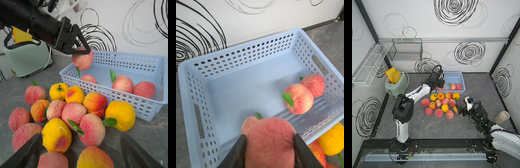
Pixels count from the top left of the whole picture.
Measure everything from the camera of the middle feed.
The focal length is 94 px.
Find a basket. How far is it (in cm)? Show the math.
Pixel: (183, 90)
Edge pixels: (183, 117), (342, 76)
Size in pixels = √((342 − 183)² + (117 − 76)²) = 164 px
Physical size ≈ 34.9 cm
Distance from the camera = focal length × physical size / size in pixels = 94 × 34.9 / 164 = 20.0 cm
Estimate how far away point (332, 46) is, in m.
0.401
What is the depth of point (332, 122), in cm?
18.8
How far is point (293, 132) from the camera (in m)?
0.097
